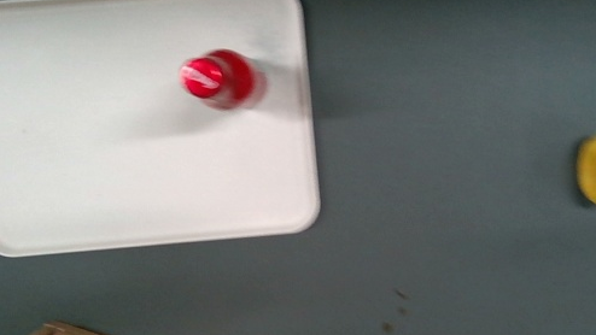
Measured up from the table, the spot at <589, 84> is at 0.00 metres.
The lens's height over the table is 0.51 metres.
